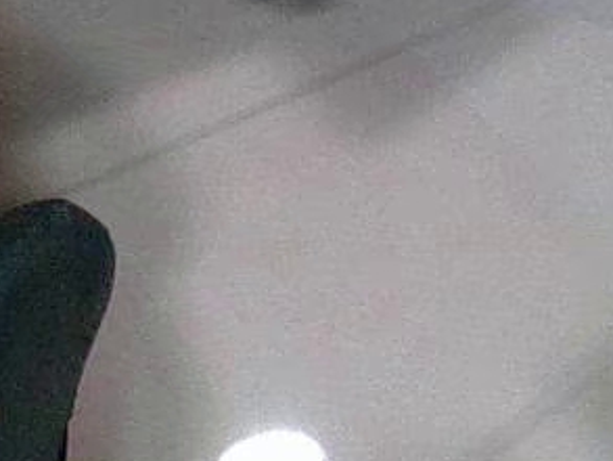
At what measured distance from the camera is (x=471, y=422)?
887 mm

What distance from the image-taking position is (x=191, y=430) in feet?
2.783

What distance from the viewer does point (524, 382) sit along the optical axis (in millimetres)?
917

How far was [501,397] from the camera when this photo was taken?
0.906 m

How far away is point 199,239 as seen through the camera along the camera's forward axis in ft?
3.144
